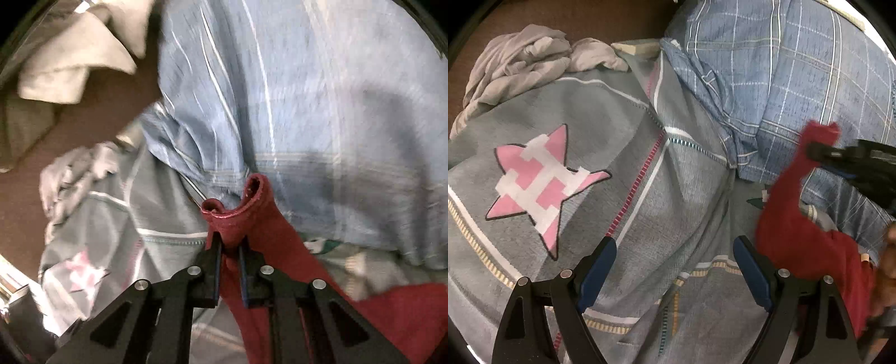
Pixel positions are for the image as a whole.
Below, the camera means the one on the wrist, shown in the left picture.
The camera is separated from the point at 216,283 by 7.4 centimetres.
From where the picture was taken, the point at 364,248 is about 13.3 centimetres away.
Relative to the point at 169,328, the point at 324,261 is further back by 10.5 centimetres.
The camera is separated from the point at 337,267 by 13.7 centimetres.
